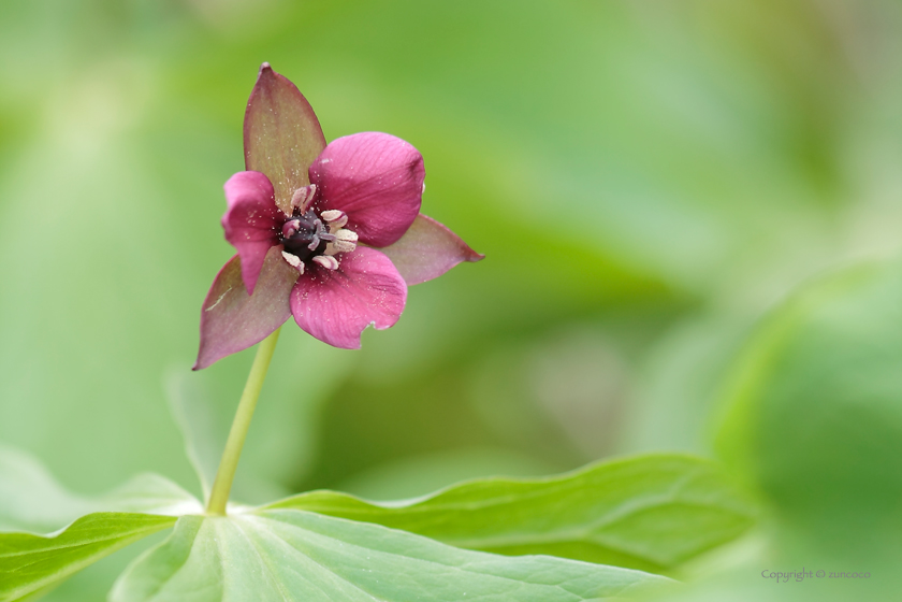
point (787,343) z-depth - 30.9 cm.
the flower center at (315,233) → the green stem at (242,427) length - 3.8 cm.
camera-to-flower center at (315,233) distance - 22.1 cm.
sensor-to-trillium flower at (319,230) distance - 22.2 cm.
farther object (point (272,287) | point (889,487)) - Point (889,487).
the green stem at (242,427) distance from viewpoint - 22.4 cm.
